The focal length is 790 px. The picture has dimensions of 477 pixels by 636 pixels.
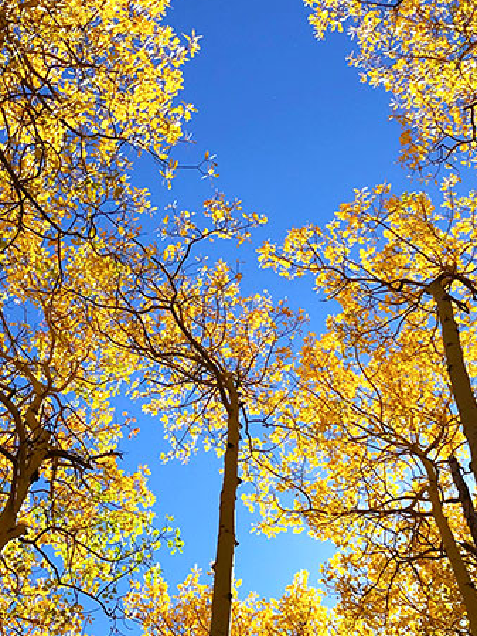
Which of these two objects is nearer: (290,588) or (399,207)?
(399,207)

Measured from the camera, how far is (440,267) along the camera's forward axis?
8170 millimetres

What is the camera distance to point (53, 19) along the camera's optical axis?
613cm

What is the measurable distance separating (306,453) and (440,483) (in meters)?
1.62

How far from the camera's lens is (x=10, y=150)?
5982mm

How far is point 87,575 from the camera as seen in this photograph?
663cm

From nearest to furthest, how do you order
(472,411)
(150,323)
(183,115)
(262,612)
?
(472,411)
(183,115)
(150,323)
(262,612)

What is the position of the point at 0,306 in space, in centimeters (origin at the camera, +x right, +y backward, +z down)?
(-202, -657, -9)

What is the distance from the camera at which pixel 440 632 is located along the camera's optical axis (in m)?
8.10

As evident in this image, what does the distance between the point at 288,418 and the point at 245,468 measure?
2.50ft

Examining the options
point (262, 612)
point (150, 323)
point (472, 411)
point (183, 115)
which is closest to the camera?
point (472, 411)

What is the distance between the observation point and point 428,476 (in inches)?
312

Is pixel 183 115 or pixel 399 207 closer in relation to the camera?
pixel 183 115

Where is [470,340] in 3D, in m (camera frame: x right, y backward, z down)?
(2.54, -8.83, 0.27)

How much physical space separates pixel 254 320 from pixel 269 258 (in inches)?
30.0

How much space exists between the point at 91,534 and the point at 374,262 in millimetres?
4347

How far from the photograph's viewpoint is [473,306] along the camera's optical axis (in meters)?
8.45

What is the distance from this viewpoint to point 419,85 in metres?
7.85

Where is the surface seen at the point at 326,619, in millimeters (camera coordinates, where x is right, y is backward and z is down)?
(1146, -10190, 3985)

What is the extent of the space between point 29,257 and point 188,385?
2710mm

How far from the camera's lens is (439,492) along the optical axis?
7629 millimetres

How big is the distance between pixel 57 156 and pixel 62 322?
1.57 metres

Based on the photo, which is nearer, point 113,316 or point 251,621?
point 113,316
